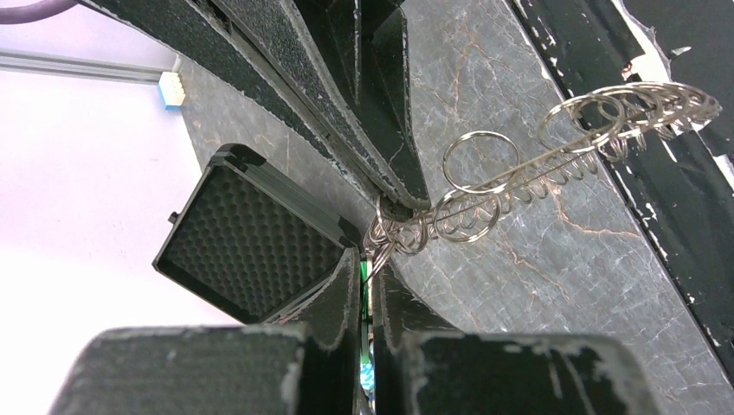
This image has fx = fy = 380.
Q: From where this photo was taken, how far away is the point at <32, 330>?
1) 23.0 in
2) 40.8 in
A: 1
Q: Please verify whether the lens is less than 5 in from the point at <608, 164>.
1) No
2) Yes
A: 1
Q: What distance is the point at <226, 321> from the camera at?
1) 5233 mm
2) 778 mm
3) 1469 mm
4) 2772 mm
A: 2
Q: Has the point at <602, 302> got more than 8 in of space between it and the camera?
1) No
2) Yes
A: 2
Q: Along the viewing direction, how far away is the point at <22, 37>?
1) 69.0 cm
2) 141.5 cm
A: 1
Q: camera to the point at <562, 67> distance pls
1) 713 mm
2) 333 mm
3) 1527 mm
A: 2
